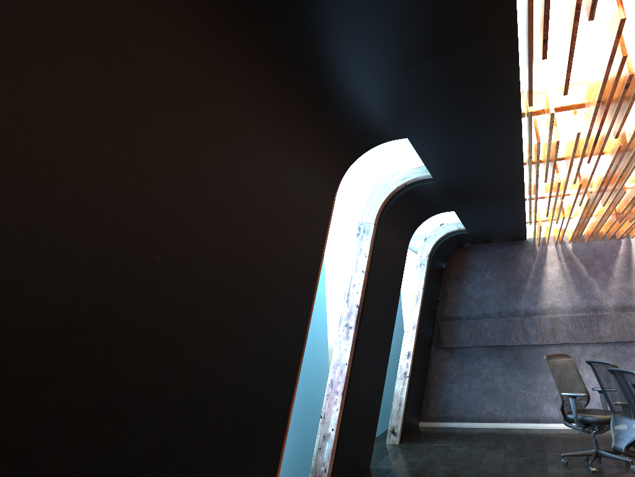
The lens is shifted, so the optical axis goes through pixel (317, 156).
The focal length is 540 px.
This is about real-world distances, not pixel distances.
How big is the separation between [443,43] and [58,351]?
2.35m

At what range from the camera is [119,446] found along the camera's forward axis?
7.86ft

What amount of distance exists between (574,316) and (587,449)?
9.56 feet

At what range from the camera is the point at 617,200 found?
20.9 ft

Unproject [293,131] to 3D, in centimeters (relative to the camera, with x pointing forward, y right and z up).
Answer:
(354, -16, 16)

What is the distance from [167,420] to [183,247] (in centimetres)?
87

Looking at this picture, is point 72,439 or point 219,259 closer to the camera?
point 72,439

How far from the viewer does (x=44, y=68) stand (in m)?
1.84

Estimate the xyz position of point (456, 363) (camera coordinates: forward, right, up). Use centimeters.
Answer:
(960, 245, -364)

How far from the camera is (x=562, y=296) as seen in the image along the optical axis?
932 cm

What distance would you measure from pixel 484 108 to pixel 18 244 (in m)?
3.07

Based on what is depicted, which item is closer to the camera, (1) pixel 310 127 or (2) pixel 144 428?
(2) pixel 144 428

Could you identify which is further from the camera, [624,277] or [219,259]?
[624,277]

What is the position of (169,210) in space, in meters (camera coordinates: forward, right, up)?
(2.53, -0.69, -0.25)

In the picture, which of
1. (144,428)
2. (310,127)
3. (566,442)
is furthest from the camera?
(566,442)

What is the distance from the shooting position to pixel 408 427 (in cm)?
856

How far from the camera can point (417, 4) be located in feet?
8.68

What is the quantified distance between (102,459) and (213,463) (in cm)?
103

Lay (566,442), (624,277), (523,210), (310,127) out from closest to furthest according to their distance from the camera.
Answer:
1. (310,127)
2. (523,210)
3. (566,442)
4. (624,277)

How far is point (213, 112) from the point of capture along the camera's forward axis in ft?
9.08

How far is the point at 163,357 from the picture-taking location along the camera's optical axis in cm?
261

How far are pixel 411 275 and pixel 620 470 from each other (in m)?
7.68

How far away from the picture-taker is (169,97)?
8.03 feet
